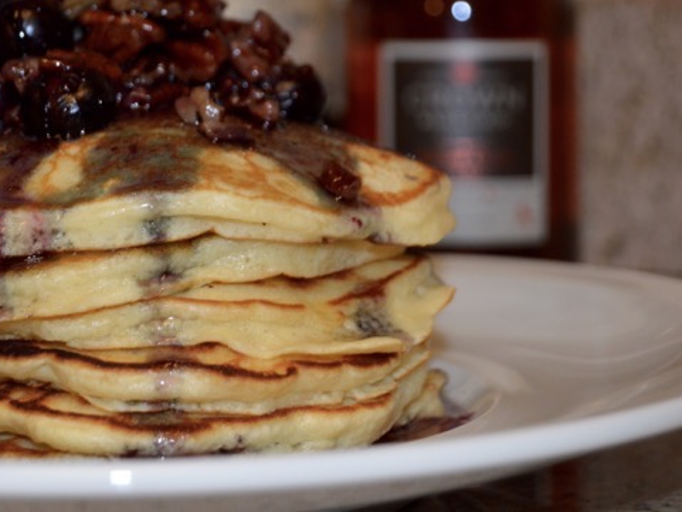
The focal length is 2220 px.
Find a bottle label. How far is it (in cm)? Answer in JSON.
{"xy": [474, 131], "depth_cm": 57.0}
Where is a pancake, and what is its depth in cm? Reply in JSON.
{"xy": [128, 238], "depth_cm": 34.1}
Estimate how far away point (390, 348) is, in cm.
35.8
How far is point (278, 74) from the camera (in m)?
0.387
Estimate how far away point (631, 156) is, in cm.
62.6
